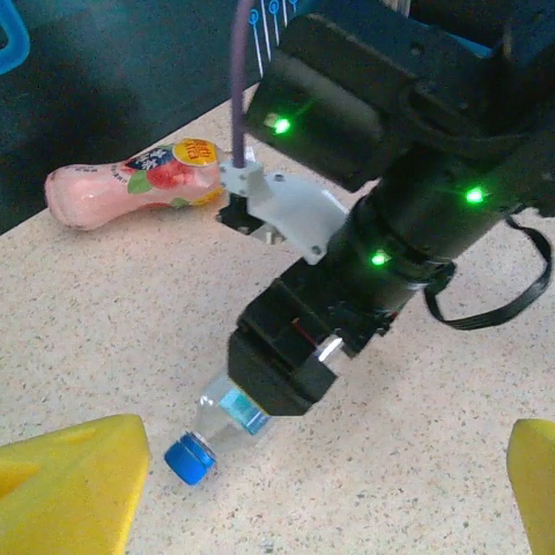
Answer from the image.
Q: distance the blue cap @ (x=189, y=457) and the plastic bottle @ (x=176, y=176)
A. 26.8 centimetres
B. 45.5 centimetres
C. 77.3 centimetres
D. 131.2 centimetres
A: A.
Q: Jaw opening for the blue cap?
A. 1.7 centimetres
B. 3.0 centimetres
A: B.
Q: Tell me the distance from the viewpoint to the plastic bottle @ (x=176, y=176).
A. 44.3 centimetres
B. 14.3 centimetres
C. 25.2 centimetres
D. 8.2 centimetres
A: A.
